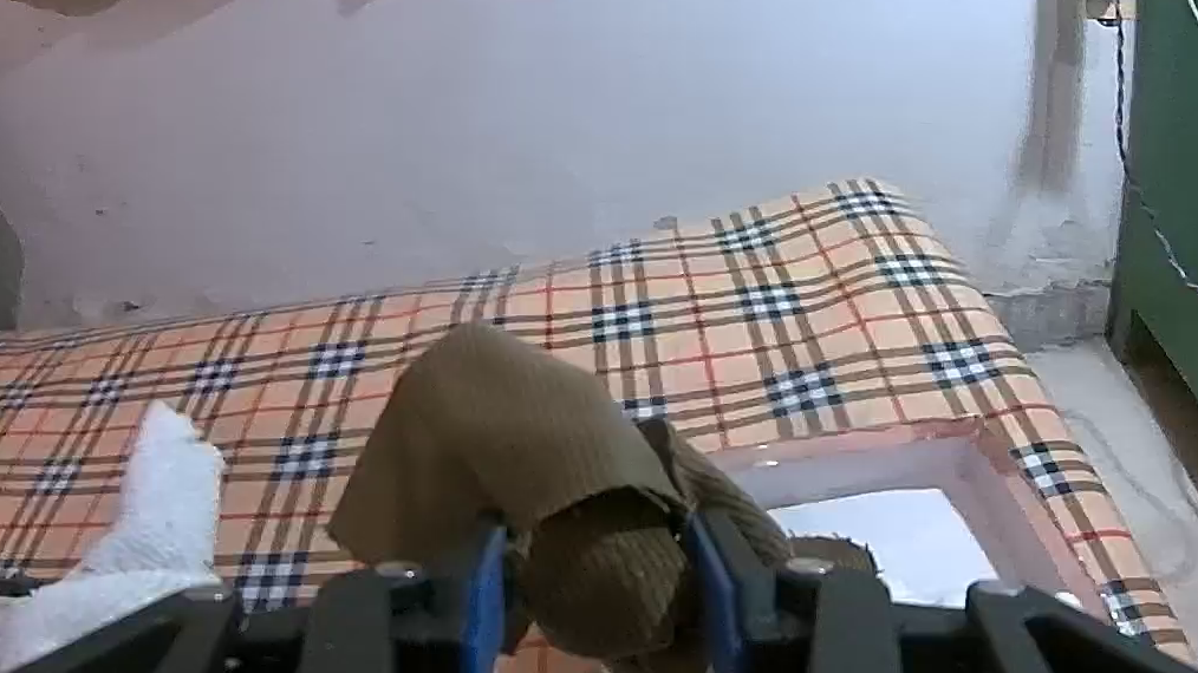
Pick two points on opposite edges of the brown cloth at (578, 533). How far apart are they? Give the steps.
Actual span ≈ 3.5 cm
Edge pixels: (536, 620), (633, 423)
Span in the image = √((633 − 536)² + (620 − 423)²) = 220 px
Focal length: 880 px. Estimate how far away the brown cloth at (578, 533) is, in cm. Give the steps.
Distance from the camera = focal length × actual span / span in the image = 880 × 3.5 / 220 = 14.0 cm
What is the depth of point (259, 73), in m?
1.04
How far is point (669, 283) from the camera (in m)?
0.62
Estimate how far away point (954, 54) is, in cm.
99.8
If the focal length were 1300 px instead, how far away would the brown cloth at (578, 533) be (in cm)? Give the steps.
Distance from the camera = focal length × actual span / span in the image = 1300 × 3.5 / 220 = 20.7 cm
